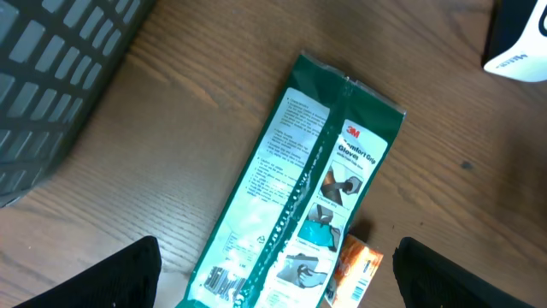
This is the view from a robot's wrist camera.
Query: How far away from the viewer does the spot at pixel (173, 162) sit? Measure in metres. Tell me briefly.
Result: The depth is 0.313 m.
Query: How far does the camera sit from the spot at pixel (413, 202)? Measure in metres. Tell me briefly.
Result: I'd say 0.348 m.
Query: Is it the spot at pixel (295, 132) or the spot at pixel (80, 62) that's closer to the camera? Tell me briefly.
Result: The spot at pixel (80, 62) is closest.
Query: So how far away from us is the spot at pixel (109, 254) in this picture? Measure in metres. Tell me briefly.
Result: Around 0.304 m.
Query: Is the camera more than 0.2 m away from the spot at pixel (170, 198)? (yes/no)
Result: Yes
Query: Say the depth of the spot at pixel (405, 95). Measure in metres. Tell me briefly.
Result: Around 0.348 m.
Query: If you stretched a string from the spot at pixel (295, 132) straight to the spot at pixel (405, 95), how long would it be? Measure in metres. Tell me briefly.
Result: They're about 0.165 m apart.
